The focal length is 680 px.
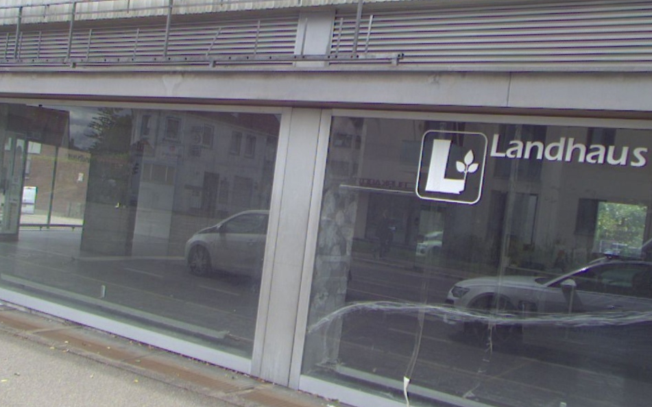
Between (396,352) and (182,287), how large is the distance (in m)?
3.89

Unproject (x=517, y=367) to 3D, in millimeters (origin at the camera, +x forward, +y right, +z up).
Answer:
(7269, 2050, -1694)

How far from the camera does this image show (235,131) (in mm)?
12580

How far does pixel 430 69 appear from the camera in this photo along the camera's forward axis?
4758mm

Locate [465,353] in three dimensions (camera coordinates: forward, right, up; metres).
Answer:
(7.62, 1.56, -1.63)

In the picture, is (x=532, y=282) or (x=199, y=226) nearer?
(x=199, y=226)

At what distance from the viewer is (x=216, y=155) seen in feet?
41.6

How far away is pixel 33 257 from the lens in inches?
446

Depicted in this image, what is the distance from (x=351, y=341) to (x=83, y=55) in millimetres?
4112

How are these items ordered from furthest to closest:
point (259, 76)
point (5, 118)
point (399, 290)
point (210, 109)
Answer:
point (399, 290), point (5, 118), point (210, 109), point (259, 76)

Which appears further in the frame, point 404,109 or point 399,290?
point 399,290

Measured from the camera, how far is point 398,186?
59.2ft

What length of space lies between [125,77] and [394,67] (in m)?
2.76

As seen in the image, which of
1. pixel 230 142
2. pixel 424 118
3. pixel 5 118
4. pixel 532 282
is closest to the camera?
pixel 424 118

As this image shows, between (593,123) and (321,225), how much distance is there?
85.8 inches

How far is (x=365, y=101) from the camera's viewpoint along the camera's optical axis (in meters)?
5.05

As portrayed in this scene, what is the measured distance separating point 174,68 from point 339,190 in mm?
2023

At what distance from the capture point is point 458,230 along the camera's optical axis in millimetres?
17644

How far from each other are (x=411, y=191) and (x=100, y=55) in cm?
1194

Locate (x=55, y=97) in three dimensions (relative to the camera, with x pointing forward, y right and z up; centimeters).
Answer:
(714, -289, 108)

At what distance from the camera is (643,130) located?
14.6ft

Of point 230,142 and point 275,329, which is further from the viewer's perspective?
point 230,142

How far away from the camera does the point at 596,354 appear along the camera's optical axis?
889cm
